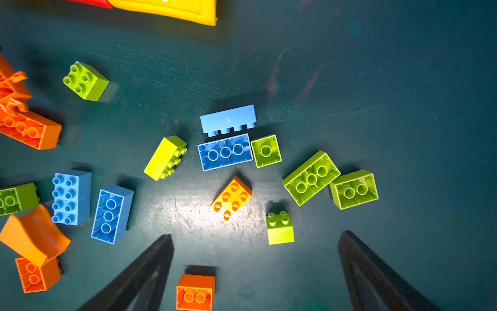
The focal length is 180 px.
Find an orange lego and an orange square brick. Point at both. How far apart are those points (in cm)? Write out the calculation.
Orange lego: at (195, 288), depth ≈ 23.0 cm
Orange square brick: at (235, 196), depth ≈ 22.2 cm
Difference in the image plane ≈ 12.8 cm
Depth difference = 23.0 - 22.2 = 0.8 cm
Distance = sqrt(difference in the image plane^2 + depth difference^2) = sqrt(12.8^2 + 0.8^2) = 12.8 cm
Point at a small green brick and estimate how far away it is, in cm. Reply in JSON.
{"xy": [83, 79], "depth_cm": 21.1}
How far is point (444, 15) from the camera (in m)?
0.217
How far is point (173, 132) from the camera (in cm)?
23.6
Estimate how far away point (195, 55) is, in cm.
22.7
